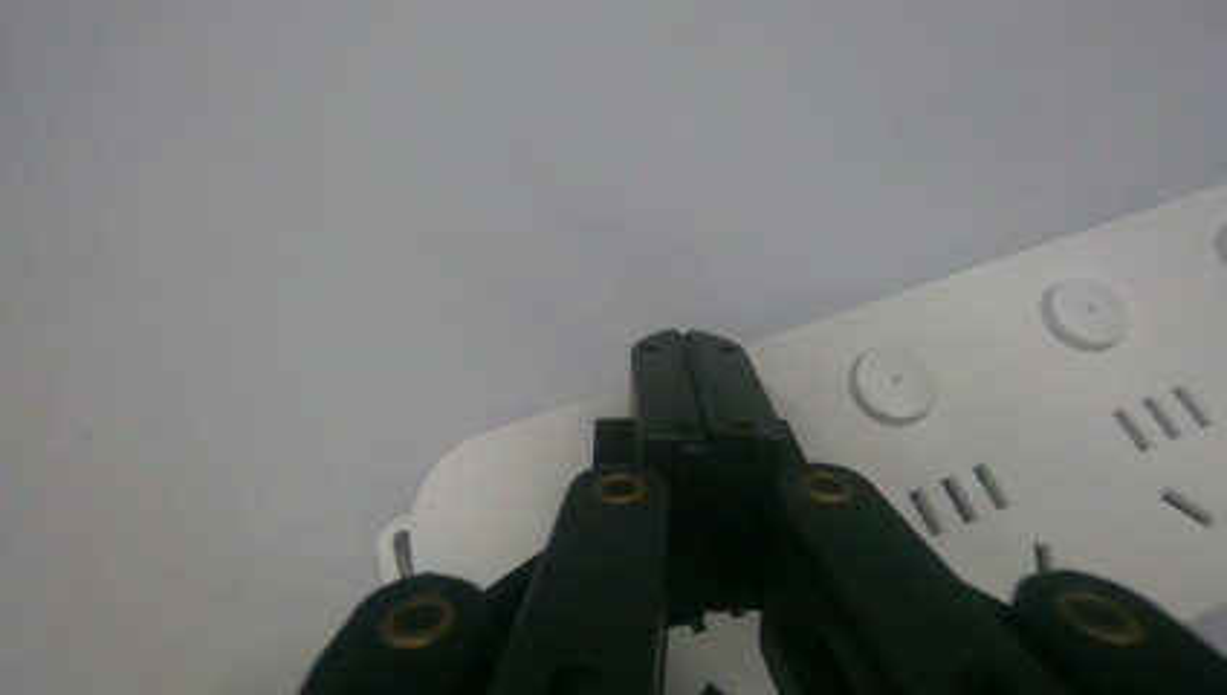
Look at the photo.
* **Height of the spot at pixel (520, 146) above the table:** 0.000 meters.
